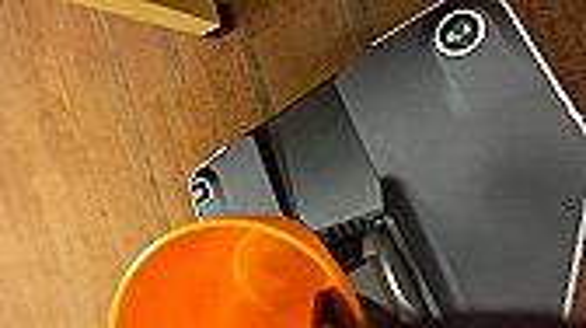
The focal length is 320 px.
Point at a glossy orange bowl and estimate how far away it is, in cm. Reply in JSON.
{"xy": [235, 277], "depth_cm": 16.7}
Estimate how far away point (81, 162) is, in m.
1.458
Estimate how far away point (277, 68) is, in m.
0.855
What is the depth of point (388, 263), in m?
0.375
